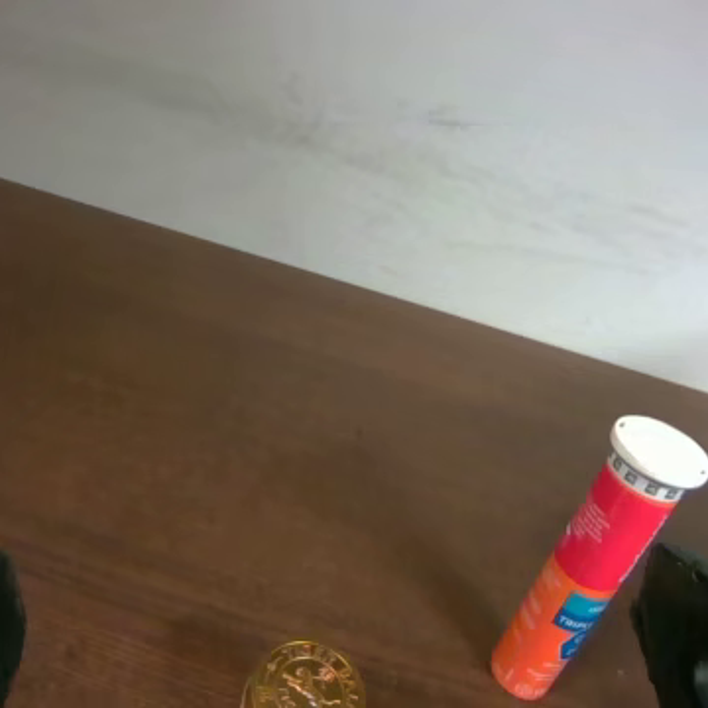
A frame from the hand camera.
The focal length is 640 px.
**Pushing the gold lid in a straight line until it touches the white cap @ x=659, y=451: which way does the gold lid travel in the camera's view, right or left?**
right

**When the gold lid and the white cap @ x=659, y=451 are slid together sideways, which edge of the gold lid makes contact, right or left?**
right

